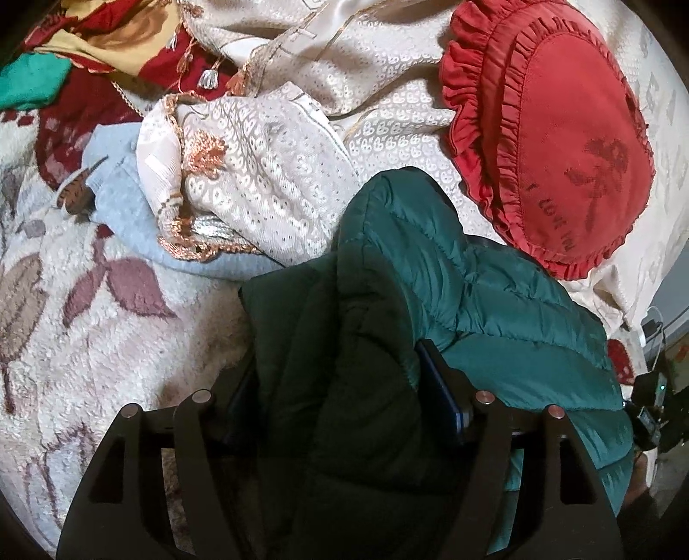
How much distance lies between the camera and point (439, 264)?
0.128 meters

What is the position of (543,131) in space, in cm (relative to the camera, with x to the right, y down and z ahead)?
(18.9, -14.1, 16.4)

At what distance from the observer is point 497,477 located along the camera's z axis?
0.040 metres

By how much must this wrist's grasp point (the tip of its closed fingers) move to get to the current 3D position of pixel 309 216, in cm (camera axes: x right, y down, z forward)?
(-1.7, -7.0, 1.1)

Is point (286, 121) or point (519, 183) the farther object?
point (519, 183)

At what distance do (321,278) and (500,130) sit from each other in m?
0.221

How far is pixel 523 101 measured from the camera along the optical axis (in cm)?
15.3

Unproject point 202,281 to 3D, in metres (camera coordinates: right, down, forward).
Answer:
(-0.078, -0.001, 0.134)

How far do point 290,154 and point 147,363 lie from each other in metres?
0.136

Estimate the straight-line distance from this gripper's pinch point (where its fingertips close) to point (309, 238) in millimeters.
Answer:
63

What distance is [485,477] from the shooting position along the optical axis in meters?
0.041

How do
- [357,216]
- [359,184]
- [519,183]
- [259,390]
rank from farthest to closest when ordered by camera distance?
1. [519,183]
2. [359,184]
3. [357,216]
4. [259,390]

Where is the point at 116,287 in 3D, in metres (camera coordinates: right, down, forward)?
(-0.126, 0.003, 0.109)

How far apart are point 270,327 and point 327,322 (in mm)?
22

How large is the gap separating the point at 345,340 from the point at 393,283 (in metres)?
0.029

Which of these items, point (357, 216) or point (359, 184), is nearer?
point (357, 216)

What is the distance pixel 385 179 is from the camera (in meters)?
0.134

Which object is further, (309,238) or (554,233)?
(554,233)

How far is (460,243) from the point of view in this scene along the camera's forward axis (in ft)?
0.486

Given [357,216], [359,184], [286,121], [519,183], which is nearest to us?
[357,216]

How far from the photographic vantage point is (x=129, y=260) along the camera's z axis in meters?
0.121

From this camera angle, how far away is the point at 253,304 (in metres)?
0.103

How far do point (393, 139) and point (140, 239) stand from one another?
217 millimetres

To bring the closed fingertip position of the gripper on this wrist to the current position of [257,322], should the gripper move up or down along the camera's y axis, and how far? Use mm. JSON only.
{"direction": "up", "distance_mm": 20}

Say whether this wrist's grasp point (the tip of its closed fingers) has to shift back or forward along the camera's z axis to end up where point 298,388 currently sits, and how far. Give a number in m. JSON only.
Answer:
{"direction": "back", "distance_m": 0.055}

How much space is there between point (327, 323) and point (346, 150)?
145 millimetres

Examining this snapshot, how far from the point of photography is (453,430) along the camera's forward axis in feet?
0.201
